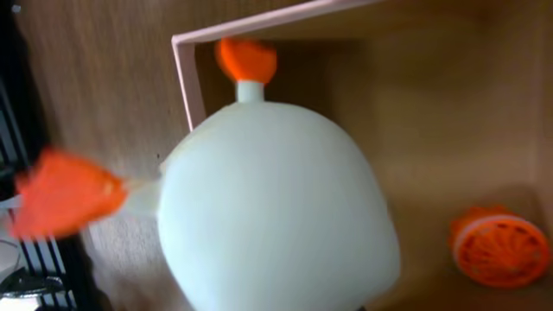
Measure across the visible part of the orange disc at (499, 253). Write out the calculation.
Physical size: about 5.3 cm
Opposite edges: (499, 206), (499, 288)
Apparent size = 288 - 206 = 82 px
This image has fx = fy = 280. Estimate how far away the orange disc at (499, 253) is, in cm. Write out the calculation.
Depth = focal length * physical size / apparent size = 280 * 5.3 / 82 = 18.1 cm
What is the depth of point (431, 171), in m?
0.202
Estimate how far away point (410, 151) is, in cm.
20.2
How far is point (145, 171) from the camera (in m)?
0.264
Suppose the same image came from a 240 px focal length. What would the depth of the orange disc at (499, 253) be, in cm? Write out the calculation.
Depth = focal length * physical size / apparent size = 240 * 5.3 / 82 = 15.5 cm
